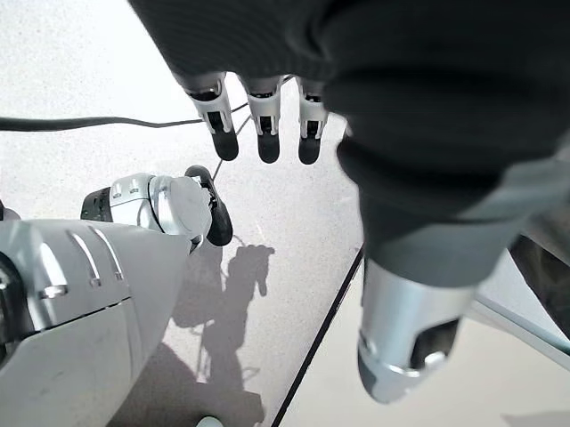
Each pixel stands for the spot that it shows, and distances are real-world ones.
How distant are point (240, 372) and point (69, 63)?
0.860m

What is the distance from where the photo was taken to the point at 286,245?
78.1 cm

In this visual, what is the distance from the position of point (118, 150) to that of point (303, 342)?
70.3 centimetres

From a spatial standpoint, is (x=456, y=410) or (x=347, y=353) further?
(x=347, y=353)

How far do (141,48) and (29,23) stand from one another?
216mm

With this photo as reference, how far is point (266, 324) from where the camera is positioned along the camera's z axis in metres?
0.798

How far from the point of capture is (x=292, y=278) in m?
0.797

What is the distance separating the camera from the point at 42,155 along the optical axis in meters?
0.626

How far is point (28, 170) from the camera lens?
0.626 metres

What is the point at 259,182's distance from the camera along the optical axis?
0.741 m

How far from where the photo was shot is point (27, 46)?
581 millimetres

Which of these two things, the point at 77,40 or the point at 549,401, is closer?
the point at 549,401

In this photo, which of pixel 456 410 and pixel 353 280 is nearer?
pixel 456 410

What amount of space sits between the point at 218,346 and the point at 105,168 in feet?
1.781

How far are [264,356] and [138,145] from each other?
0.652 meters

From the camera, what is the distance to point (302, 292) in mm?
807

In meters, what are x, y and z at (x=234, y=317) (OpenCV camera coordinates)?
(-0.127, 0.233, 0.782)

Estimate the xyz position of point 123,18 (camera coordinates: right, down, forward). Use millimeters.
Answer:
(-338, -472, 607)

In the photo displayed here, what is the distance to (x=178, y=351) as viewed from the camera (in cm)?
76.5

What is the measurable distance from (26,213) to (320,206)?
2.324 ft

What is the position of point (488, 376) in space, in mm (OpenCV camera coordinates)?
(315, 213, 418)
